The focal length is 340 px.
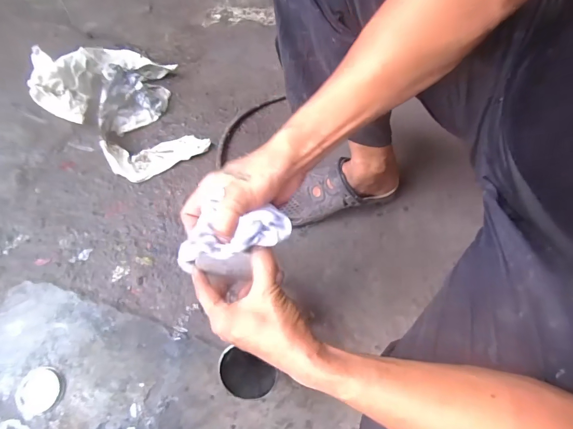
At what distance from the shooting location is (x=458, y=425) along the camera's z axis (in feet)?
0.879

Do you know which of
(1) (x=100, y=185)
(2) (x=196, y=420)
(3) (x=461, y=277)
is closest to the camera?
(3) (x=461, y=277)

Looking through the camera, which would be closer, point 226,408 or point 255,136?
point 226,408

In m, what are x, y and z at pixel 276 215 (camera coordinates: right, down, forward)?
(-0.010, 0.001, 0.351)

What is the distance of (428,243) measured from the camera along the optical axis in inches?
25.98

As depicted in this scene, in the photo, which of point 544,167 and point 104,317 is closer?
point 544,167

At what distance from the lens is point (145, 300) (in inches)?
23.52

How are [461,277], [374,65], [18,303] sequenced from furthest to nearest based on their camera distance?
[18,303] > [461,277] > [374,65]

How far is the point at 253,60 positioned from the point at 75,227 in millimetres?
572

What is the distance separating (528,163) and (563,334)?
0.571ft

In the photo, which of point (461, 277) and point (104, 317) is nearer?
point (461, 277)

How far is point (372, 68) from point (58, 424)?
65.2 cm

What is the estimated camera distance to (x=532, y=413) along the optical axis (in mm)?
262

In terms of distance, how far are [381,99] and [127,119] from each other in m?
0.621

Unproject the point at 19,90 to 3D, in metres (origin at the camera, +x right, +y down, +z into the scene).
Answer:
(-0.594, -0.277, 0.768)

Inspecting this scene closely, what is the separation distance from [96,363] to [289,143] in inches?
19.20

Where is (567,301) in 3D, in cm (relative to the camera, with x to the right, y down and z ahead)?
(27.8, 8.6, 34.0)

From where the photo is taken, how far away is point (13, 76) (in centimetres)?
79.8

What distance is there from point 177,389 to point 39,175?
0.497m

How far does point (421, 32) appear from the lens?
0.302 meters

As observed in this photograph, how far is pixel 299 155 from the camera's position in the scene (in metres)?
0.343

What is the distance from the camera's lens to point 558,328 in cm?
33.4

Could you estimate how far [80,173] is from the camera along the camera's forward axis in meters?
0.696
